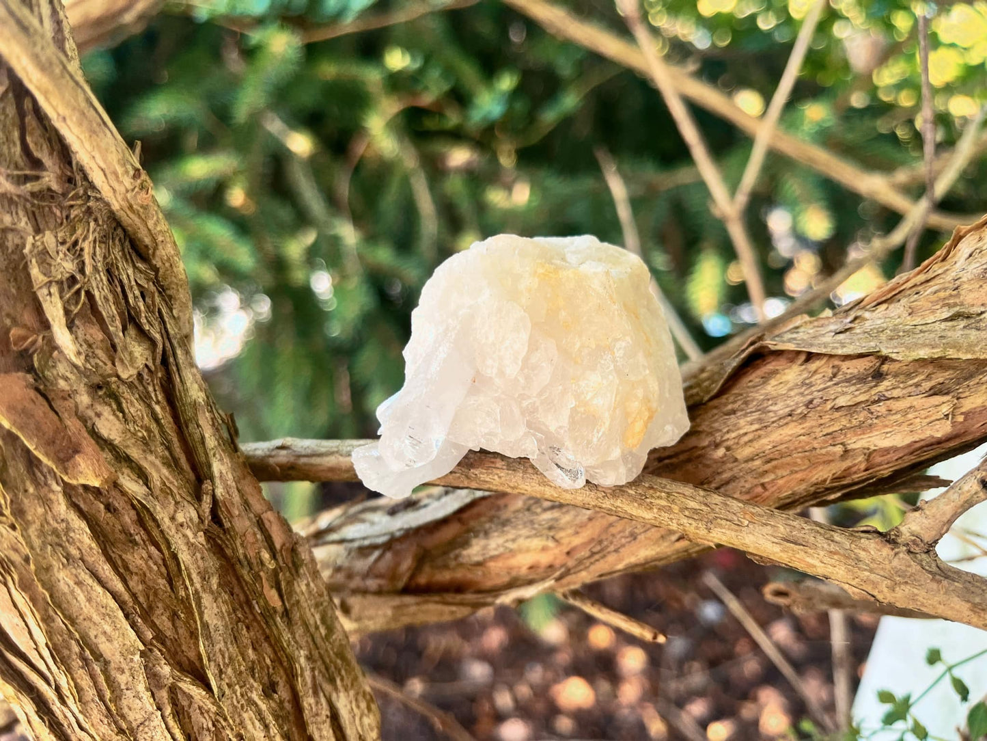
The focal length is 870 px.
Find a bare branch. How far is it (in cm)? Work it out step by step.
Pixel: (925, 141)
Opposite edges: (909, 270), (927, 9)
Size in the image = sqrt((927 - 909)**2 + (270 - 9)**2) = 262 px
Real size ~ 9.0 cm
Distance from the camera = focal length * real size / size in the image = 870 * 9.0 / 262 = 29.9 cm
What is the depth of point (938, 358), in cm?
23.0
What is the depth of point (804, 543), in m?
0.219
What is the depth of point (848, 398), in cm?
24.2
